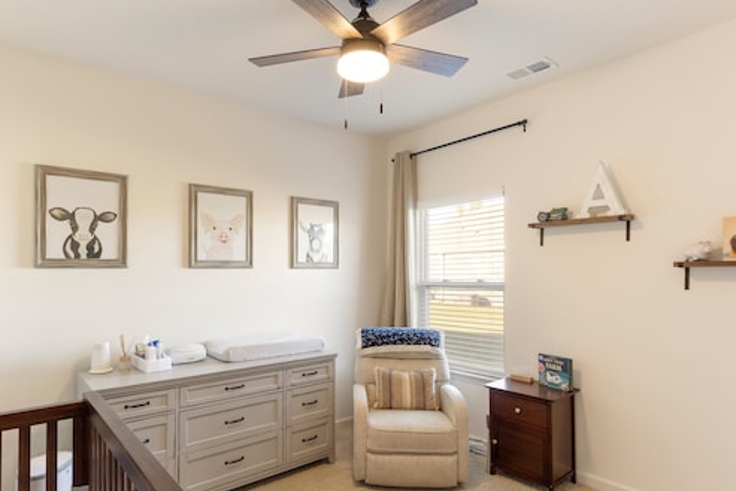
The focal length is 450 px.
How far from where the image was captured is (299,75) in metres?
3.00

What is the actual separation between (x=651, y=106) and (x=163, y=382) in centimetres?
332

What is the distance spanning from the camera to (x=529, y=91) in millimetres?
3444

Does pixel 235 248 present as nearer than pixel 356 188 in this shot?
Yes

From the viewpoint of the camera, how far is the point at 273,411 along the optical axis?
2.96m

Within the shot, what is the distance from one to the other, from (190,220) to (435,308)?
2.27 m

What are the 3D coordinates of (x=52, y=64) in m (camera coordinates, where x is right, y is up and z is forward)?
(-1.93, 1.11, 2.61)

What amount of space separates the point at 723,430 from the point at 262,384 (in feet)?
8.67

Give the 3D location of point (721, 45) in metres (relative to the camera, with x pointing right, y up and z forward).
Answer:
(1.88, 1.07, 2.65)

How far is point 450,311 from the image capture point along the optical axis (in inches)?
158

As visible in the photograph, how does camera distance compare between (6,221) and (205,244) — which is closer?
(6,221)

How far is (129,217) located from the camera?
286cm

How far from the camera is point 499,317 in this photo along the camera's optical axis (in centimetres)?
365

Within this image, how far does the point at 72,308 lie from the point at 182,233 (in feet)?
2.82

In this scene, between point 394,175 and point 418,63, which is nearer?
point 418,63

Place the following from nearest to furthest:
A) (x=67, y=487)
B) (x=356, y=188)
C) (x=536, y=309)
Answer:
(x=67, y=487), (x=536, y=309), (x=356, y=188)

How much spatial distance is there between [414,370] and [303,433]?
3.04 ft

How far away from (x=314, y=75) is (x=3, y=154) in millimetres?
1936

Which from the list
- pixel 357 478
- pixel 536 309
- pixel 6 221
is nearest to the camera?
pixel 6 221

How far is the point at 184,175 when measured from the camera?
124 inches

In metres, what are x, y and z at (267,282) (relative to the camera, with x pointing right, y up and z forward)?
(-0.83, -0.31, 3.59)

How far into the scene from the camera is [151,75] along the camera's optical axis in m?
2.93

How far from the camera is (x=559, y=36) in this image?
266cm
